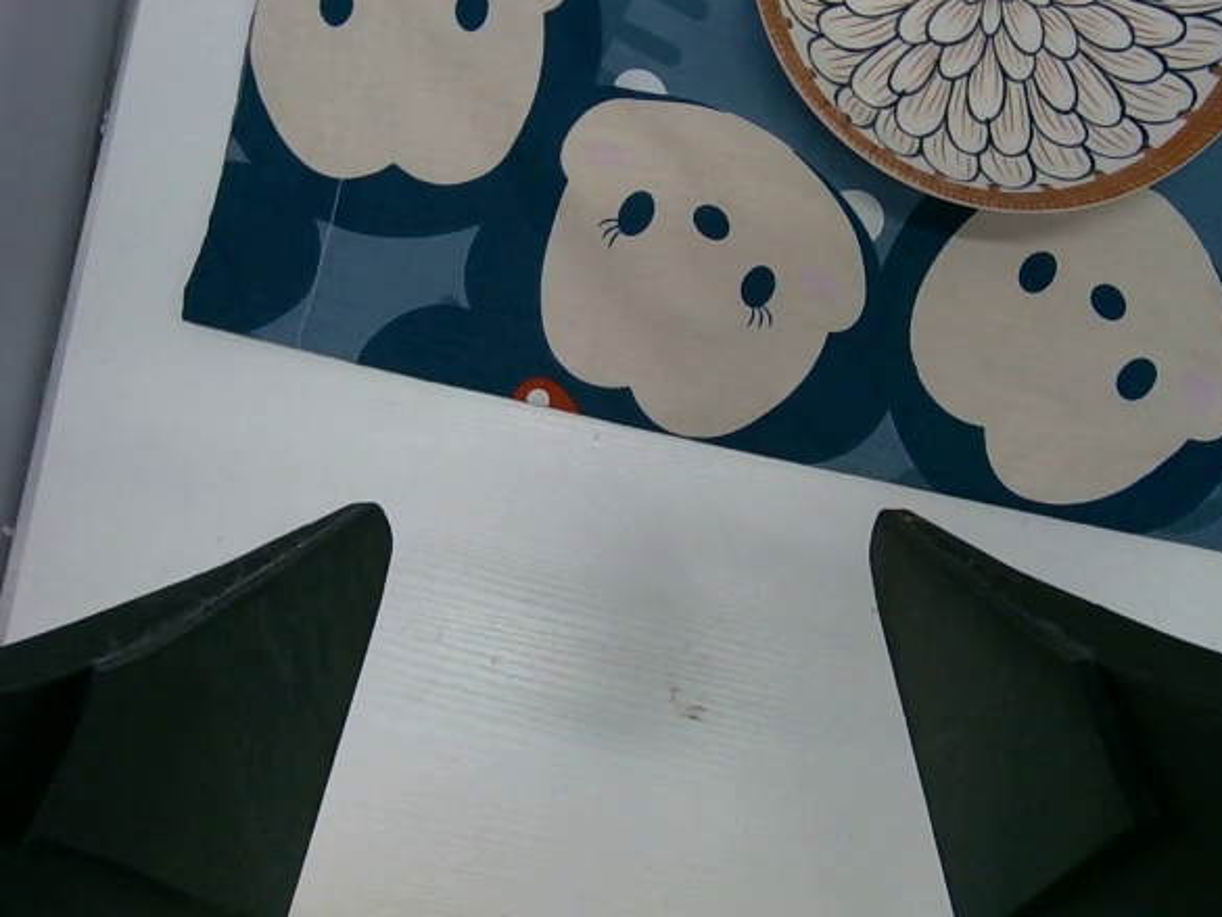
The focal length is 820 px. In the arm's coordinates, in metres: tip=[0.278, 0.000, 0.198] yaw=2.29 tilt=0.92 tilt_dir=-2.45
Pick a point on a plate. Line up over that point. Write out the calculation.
Plate: pixel (1014, 61)
Spot straight below the gripper: (633, 488)
Error right in the image ~ 0.152 m
Error up in the image ~ 0.172 m
Image right, in the arm's axes = (cos(yaw), sin(yaw)) = (cos(2.29), sin(2.29)) = (-0.659, 0.752)
Image up, in the arm's axes = (-sin(yaw), cos(yaw)) = (-0.752, -0.659)
Move = error right * image right + error up * image up = 0.152 * (-0.659, 0.752) + 0.172 * (-0.752, -0.659) = (-0.230, 0.001) m
Target = tip + move = (0.278, 0.000) + (-0.230, 0.001) = (0.048, 0.001) m
Distance to move = sqrt((-0.230)**2 + 0.001**2) = 0.230 m
Lined up already (within 0.02 m)? 0.230 >= 0.02, so no
